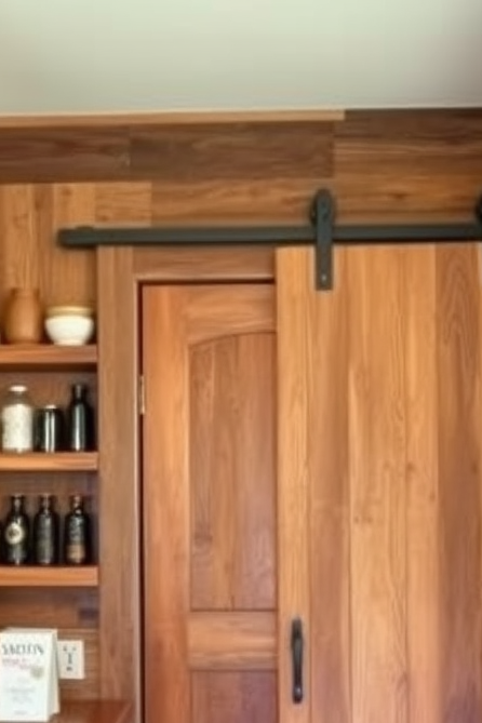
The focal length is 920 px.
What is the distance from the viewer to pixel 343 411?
263 centimetres

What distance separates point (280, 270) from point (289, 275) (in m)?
0.03

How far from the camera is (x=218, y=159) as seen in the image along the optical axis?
2.84 meters

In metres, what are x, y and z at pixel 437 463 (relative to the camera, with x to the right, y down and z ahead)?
(0.56, 0.29, 2.61)

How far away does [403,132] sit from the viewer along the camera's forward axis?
2.83m

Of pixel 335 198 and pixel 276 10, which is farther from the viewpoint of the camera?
pixel 335 198

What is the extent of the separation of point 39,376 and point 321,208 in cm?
98

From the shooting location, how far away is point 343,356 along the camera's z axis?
2642 mm

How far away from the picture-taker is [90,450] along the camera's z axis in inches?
105

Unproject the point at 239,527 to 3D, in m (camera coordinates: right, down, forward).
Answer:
(-0.01, 0.50, 2.71)

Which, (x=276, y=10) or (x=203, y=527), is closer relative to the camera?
(x=276, y=10)

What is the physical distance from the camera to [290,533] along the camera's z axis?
8.45 ft

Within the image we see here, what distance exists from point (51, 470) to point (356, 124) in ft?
4.48

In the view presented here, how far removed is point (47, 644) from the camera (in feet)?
7.77

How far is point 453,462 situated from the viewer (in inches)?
103

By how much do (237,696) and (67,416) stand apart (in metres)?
0.98

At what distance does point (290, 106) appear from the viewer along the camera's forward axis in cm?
279

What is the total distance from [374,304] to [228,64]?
0.75 m

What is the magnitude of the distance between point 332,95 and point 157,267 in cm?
69

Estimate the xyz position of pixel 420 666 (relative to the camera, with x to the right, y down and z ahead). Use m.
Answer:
(0.51, 0.87, 2.54)
